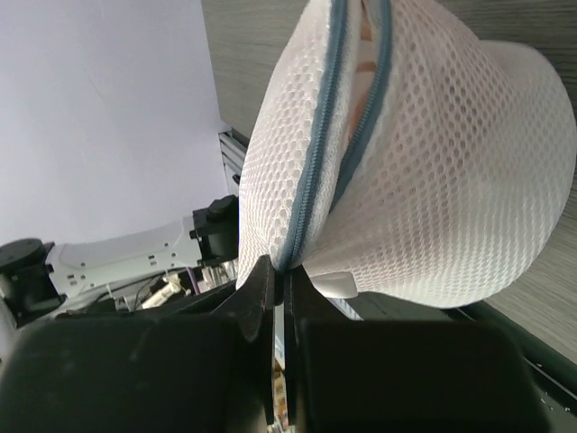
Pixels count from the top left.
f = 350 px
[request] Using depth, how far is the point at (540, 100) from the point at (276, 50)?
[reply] Roughly 0.363 m.
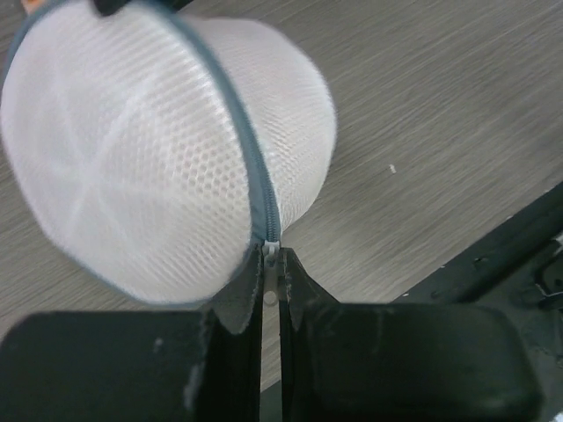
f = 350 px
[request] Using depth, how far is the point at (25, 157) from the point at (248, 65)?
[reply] Roughly 0.131 m.
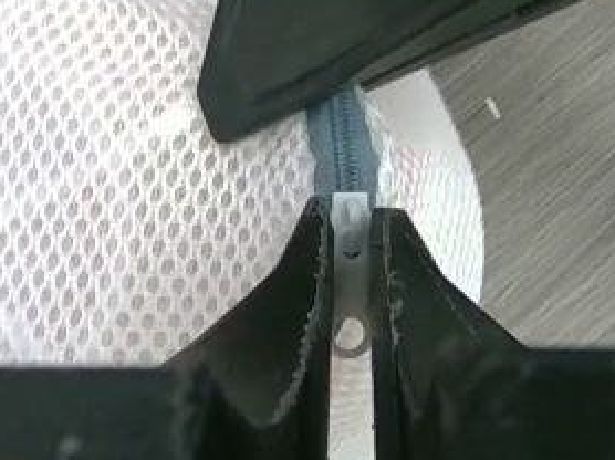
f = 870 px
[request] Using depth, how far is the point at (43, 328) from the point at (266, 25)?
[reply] Roughly 0.071 m.
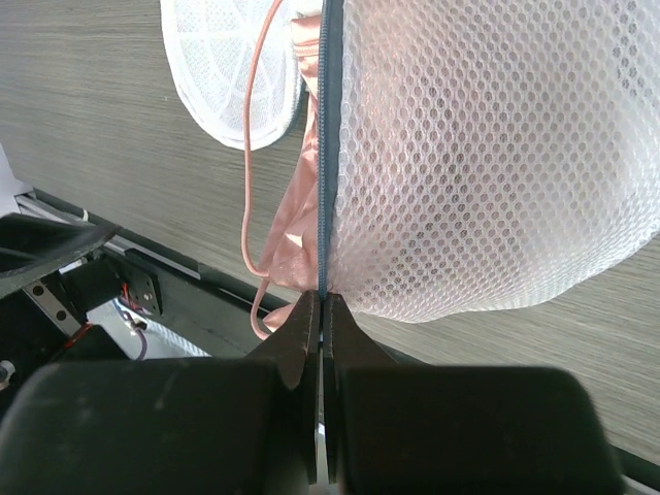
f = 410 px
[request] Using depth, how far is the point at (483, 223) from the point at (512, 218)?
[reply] Roughly 0.010 m.
